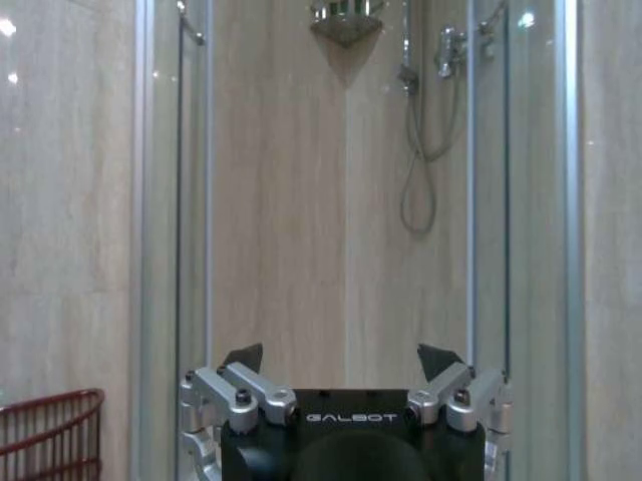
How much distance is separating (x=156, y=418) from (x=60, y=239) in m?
0.457

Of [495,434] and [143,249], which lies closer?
[495,434]

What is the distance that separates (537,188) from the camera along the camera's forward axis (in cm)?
89.3

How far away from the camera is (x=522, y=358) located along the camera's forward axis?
92.0 centimetres

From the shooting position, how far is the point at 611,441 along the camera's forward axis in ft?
2.536

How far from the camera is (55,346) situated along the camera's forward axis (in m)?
0.864

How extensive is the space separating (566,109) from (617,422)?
57.7cm

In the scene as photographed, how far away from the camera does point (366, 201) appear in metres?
1.398

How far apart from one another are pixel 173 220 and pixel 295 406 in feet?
3.347

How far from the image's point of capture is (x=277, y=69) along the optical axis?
129.6cm

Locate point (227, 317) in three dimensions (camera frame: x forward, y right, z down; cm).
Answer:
(114.9, -34.3, 19.3)

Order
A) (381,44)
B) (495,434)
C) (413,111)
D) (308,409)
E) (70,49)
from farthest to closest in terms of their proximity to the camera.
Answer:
1. (381,44)
2. (413,111)
3. (70,49)
4. (495,434)
5. (308,409)

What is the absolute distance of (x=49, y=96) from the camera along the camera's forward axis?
86.7 centimetres

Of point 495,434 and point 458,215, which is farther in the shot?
point 458,215

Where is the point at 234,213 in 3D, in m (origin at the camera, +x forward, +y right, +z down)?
(1.173, -0.325, -0.081)

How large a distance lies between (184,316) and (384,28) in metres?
1.129

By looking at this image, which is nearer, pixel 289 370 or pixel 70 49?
pixel 70 49

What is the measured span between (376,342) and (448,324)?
1.065 ft

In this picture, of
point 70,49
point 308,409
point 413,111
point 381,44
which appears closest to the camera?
point 308,409

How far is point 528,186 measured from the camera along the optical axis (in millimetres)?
920

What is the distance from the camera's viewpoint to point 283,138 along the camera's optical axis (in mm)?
1308

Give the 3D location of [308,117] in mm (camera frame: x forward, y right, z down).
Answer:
(1382, -70, -399)

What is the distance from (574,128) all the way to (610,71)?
0.114 m
